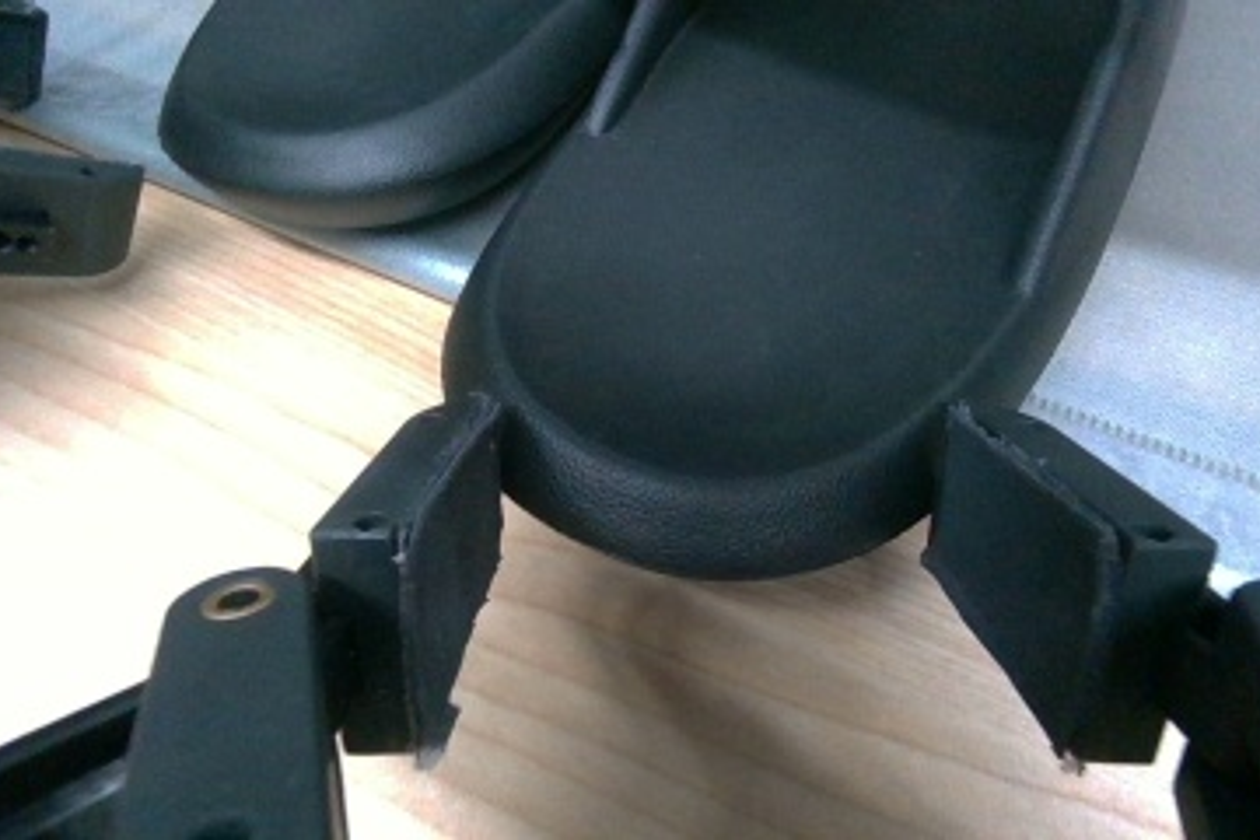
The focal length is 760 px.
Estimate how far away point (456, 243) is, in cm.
16.3
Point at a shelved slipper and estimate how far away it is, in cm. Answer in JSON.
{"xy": [358, 110], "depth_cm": 14.4}
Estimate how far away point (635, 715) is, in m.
0.12
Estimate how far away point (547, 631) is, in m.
0.13
